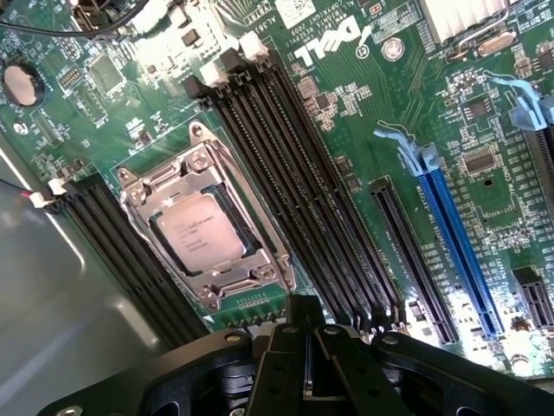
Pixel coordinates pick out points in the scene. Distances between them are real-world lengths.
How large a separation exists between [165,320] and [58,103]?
0.482 feet

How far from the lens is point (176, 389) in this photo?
86 millimetres

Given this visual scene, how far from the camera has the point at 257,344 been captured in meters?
0.110

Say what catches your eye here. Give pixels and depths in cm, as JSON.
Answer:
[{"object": "metal retention bracket", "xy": [250, 260], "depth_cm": 18.3}, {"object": "cpu", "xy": [202, 236], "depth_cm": 18.5}]

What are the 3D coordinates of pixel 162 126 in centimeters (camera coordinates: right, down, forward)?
(-5.8, -4.4, 17.3)

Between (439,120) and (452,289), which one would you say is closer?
(439,120)

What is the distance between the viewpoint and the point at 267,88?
148 mm

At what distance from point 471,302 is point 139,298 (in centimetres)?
19.7

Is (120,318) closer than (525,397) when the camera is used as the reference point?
No

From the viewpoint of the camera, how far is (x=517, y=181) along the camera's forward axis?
138mm

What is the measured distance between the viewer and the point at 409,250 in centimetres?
15.2

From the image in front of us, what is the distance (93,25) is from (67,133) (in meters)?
0.070

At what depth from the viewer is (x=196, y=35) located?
0.148m

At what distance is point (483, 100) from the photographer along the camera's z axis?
129 millimetres

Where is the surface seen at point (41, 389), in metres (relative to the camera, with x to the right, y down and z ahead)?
(-0.127, 0.096, 0.182)

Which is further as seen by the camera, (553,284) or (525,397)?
(553,284)

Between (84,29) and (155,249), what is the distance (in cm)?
11.8

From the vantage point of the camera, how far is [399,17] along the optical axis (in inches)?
4.95
